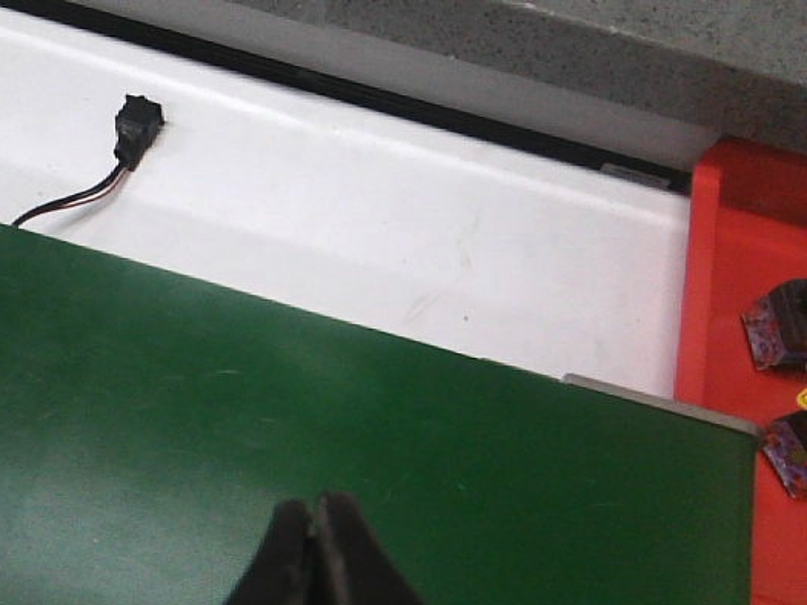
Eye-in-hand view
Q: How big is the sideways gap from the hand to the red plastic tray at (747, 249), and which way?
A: 232 millimetres right.
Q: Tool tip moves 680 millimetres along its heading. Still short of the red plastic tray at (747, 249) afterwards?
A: No.
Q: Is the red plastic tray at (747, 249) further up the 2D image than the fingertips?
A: Yes.
